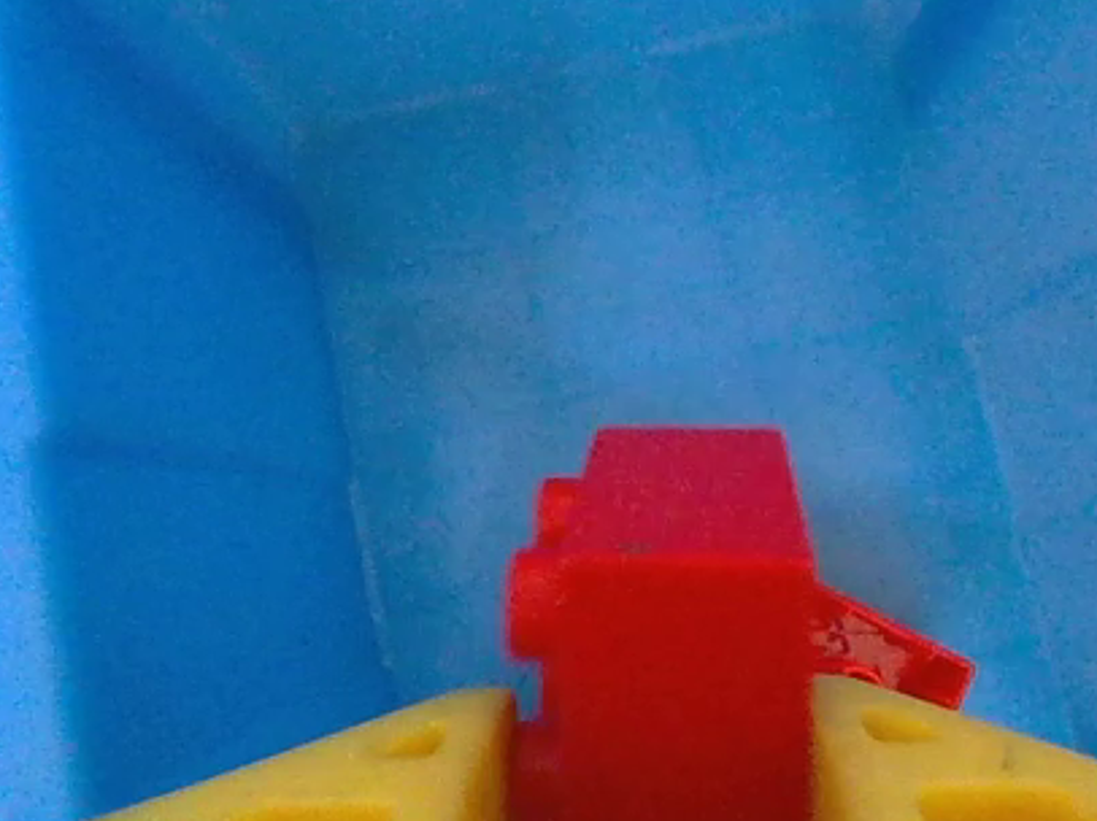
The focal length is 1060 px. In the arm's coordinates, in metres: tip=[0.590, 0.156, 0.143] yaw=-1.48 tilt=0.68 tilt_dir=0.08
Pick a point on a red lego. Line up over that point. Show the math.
Red lego: at (674, 614)
Spot straight below the gripper: (655, 732)
Gap right in the image ≈ 0.001 m
Gap up in the image ≈ 0.011 m
Image right, in the arm's axes = (cos(yaw), sin(yaw)) = (cos(-1.48), sin(-1.48)) = (0.091, -0.996)
Image up, in the arm's axes = (-sin(yaw), cos(yaw)) = (0.996, 0.091)
Move = gap right × image right + gap up × image up = 0.001 × (0.091, -0.996) + 0.011 × (0.996, 0.091) = (0.011, 0.000) m
Goal = tip + move = (0.590, 0.156) + (0.011, 0.000) = (0.601, 0.156) m
Distance to move = √(0.011² + 0.000²) = 0.011 m
Lined up before the move (within 0.02 m)? 0.011 < 0.02, so yes
